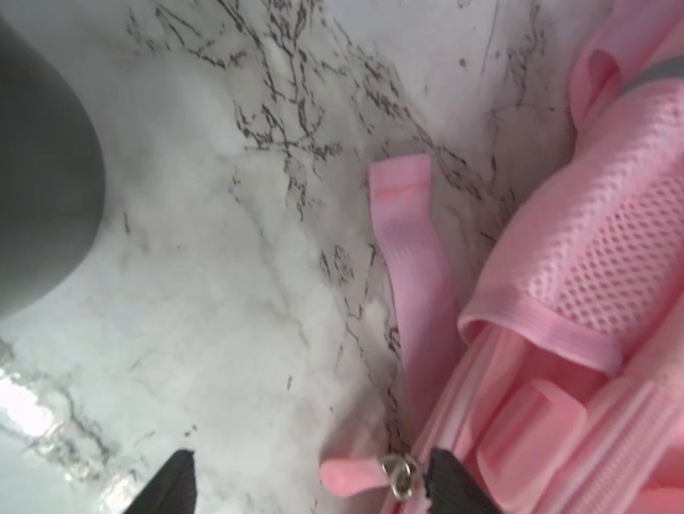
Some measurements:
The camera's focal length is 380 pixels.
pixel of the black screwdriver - Not found
pixel of the loose strap - (415, 257)
metal zipper slider pixel - (398, 474)
